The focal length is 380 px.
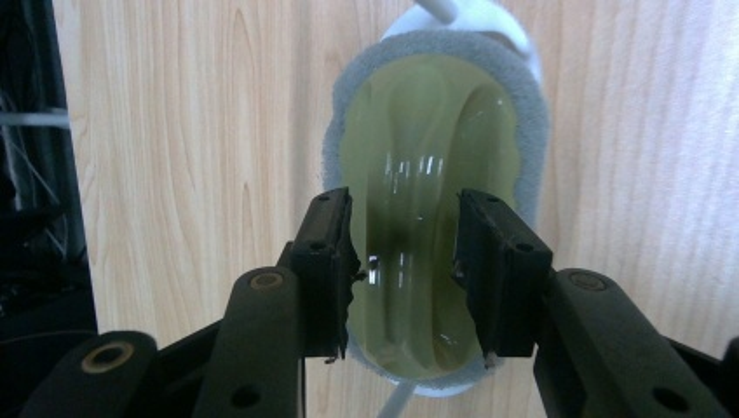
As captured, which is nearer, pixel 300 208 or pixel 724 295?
pixel 724 295

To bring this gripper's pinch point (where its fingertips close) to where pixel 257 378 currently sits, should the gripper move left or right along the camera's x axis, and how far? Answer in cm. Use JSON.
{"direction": "left", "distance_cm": 2.5}

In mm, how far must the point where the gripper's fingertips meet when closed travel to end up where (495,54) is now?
63

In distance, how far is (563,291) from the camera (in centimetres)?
6.8

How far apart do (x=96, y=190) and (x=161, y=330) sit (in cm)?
12.6

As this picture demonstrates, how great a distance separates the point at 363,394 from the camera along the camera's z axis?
0.746 feet

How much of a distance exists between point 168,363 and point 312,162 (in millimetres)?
155

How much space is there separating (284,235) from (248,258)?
0.119ft

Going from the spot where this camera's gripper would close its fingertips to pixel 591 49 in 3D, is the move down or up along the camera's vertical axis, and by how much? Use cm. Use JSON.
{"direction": "up", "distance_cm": 6.7}

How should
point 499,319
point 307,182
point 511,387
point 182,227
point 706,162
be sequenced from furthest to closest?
point 182,227 → point 307,182 → point 511,387 → point 706,162 → point 499,319

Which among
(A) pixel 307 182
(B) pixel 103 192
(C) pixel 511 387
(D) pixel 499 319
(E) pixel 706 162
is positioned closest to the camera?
(D) pixel 499 319

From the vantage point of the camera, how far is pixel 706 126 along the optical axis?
0.131 m

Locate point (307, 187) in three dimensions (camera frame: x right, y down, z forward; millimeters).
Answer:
(-34, -12, 213)

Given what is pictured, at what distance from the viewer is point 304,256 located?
0.075 m

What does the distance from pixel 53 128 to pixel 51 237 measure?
335 mm

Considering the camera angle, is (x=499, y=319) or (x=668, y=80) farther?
(x=668, y=80)

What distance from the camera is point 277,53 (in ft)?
0.670

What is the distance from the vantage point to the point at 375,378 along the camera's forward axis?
0.220m

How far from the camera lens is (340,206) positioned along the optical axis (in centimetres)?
9.7

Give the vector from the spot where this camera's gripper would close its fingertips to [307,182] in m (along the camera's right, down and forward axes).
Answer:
(-0.044, -0.021, 0.100)

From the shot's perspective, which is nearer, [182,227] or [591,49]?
[591,49]

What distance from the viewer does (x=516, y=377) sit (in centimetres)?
18.1

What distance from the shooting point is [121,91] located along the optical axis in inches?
10.59

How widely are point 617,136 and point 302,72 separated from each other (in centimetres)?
14.9

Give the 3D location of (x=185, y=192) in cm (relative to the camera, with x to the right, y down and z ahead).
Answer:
(-12.5, -1.1, 25.9)

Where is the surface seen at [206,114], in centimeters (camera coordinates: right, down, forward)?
(-10.1, -5.9, 23.6)
